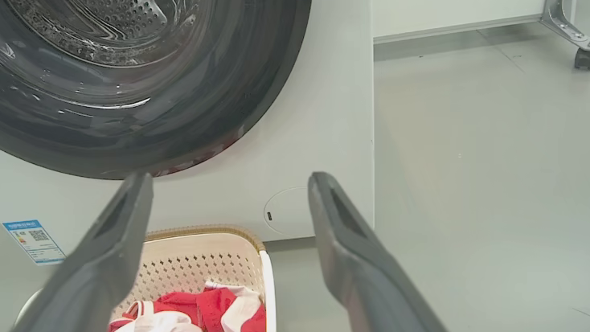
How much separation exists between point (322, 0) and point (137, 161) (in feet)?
0.96

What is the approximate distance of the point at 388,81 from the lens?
1.11 meters

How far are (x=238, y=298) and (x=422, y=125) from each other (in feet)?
1.98

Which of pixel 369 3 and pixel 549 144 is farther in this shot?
pixel 549 144

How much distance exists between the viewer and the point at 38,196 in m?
0.55

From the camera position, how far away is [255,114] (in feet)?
1.55

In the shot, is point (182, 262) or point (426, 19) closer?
point (182, 262)

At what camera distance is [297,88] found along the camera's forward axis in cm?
48.4

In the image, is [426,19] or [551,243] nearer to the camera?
[551,243]

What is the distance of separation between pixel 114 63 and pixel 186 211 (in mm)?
233

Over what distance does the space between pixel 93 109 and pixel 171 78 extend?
0.11 metres

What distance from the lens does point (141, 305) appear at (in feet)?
1.72

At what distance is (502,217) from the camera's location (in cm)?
67.5

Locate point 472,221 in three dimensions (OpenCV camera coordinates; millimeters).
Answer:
(283, 90, 678)

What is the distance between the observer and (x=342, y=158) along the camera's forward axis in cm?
55.2

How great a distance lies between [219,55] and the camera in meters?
0.44

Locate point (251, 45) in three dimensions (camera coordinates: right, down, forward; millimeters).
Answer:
(-47, -130, 430)

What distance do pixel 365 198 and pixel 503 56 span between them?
76.9 cm

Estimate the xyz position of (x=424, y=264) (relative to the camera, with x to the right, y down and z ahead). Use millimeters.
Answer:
(191, 148, 618)

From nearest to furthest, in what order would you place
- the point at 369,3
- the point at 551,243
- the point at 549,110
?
1. the point at 369,3
2. the point at 551,243
3. the point at 549,110

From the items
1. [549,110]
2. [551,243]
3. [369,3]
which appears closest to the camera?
[369,3]

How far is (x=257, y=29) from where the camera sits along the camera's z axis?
1.376ft

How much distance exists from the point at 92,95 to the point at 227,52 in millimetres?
184
